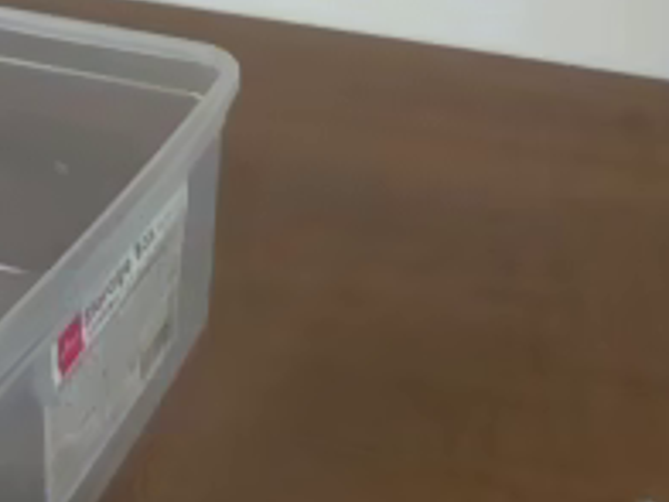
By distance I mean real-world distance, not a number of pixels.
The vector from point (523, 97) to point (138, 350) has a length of 31.9 cm.
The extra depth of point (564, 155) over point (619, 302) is 9.7 cm.
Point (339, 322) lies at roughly 40.9 cm from the camera.
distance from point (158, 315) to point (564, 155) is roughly 26.4 cm
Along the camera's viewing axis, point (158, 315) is 32.1 cm out.
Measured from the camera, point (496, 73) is 59.8 cm away.
